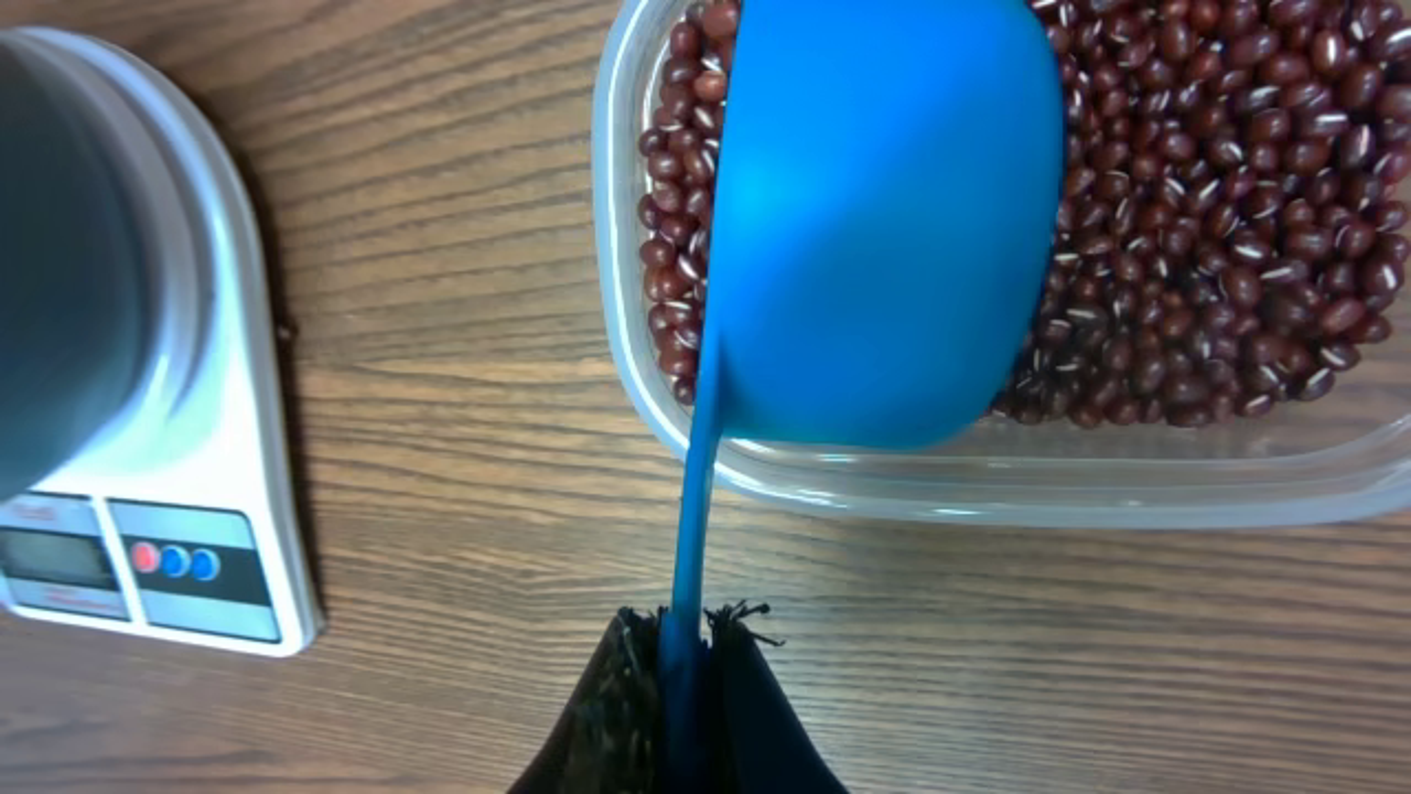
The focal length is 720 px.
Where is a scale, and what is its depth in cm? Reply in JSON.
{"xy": [148, 537], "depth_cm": 26.5}
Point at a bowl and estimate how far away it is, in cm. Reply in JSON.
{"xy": [1310, 464], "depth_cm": 12.2}
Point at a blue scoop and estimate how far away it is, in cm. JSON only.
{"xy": [889, 186], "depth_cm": 10.6}
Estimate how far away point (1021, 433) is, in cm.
15.9
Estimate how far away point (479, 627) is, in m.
0.26
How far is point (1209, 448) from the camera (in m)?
0.15
